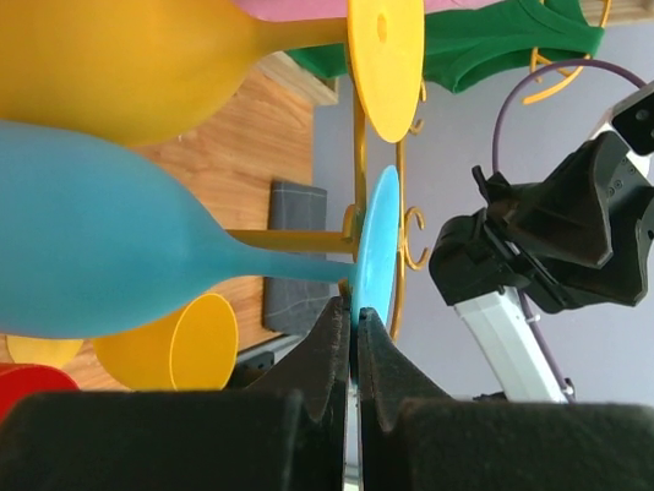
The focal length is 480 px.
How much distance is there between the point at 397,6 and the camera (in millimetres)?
151

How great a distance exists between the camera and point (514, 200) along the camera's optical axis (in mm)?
408

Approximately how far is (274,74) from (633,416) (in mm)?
779

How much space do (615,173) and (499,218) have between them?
115 millimetres

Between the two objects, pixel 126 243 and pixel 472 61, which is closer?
pixel 126 243

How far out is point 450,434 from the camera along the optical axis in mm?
32

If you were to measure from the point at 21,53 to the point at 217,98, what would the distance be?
0.061 metres

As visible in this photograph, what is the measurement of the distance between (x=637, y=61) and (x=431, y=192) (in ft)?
1.288

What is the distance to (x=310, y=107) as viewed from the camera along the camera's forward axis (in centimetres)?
90.5

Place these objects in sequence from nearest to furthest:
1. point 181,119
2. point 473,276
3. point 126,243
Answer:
1. point 126,243
2. point 181,119
3. point 473,276

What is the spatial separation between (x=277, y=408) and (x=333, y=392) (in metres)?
0.044

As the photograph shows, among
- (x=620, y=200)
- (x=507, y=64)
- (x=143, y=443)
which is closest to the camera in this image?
(x=143, y=443)

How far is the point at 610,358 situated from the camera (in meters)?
0.776

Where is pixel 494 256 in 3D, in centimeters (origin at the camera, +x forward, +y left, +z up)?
(43.2, -15.4, -1.0)

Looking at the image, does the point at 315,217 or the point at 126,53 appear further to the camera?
the point at 315,217

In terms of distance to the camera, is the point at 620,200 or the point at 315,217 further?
the point at 315,217

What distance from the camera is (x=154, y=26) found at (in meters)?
0.159

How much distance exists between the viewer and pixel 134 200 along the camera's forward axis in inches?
4.95

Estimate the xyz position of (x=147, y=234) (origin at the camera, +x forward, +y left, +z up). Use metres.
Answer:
(0.125, 0.046, 0.003)

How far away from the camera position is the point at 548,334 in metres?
0.812

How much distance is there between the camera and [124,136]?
17.3 centimetres

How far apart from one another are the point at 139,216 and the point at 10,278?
0.033 meters

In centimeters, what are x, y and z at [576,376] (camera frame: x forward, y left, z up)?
(79.6, -43.0, -22.7)
